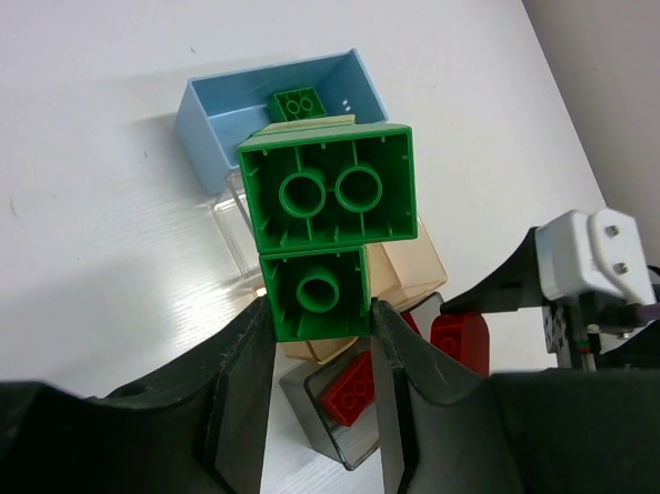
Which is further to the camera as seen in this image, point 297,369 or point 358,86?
point 358,86

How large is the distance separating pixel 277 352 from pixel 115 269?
0.489ft

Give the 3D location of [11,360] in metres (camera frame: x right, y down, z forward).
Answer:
(-0.215, 0.077, 0.297)

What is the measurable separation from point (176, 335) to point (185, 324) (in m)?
0.011

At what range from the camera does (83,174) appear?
34.4 centimetres

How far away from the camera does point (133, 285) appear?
343 millimetres

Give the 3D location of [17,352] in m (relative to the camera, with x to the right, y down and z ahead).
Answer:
(-0.213, 0.072, 0.299)

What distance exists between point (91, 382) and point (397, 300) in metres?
0.271

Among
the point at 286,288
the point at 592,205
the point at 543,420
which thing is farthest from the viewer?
the point at 592,205

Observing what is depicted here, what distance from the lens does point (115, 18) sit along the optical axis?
383 millimetres

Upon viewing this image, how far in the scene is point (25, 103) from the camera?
33.6 centimetres

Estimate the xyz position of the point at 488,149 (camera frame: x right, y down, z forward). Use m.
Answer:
(0.216, -0.133, 0.587)

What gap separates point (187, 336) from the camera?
1.159ft

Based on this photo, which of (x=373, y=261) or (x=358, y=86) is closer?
(x=358, y=86)

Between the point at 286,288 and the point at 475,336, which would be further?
the point at 475,336

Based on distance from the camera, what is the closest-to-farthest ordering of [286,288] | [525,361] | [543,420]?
1. [543,420]
2. [286,288]
3. [525,361]

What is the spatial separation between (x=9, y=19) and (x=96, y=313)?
0.237m

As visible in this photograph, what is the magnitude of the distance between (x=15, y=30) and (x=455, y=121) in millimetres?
464

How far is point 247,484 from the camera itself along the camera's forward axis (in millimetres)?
99

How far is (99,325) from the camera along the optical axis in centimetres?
32.6

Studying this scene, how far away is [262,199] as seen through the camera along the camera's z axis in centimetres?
13.3

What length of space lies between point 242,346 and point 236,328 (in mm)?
15

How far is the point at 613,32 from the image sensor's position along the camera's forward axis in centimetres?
66.8
